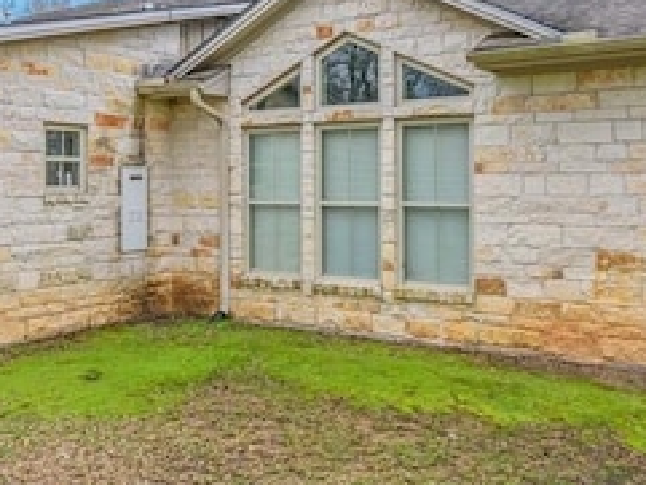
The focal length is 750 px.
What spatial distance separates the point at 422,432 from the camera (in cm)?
548

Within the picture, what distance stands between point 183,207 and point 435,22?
4143 mm

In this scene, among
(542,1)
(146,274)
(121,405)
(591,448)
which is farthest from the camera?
(146,274)

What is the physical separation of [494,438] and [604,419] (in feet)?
3.11

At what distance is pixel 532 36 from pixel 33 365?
19.0ft

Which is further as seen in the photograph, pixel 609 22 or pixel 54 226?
pixel 54 226

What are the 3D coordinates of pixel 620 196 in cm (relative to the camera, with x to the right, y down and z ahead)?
(274, -43, 678)

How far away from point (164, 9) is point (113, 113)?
1.61m

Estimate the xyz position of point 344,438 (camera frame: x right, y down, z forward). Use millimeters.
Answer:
(164, 1370, 5435)

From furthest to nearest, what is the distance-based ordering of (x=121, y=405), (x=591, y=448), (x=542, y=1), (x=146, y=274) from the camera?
(x=146, y=274), (x=542, y=1), (x=121, y=405), (x=591, y=448)

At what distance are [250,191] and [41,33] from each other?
2.94 metres

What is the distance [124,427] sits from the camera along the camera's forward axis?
5815 millimetres

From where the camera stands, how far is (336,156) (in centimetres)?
861

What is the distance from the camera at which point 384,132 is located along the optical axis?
8136 mm

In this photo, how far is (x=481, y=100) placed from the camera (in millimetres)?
7513

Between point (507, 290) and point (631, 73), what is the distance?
2.38 metres

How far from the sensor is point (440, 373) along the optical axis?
6.88 m

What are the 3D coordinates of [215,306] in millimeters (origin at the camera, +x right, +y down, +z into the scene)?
(-1340, 786, 9690)

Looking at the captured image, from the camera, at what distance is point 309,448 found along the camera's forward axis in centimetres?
525

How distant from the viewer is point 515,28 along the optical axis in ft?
22.8

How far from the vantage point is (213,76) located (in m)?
9.27

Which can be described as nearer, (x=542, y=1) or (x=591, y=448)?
(x=591, y=448)

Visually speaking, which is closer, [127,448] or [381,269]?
[127,448]
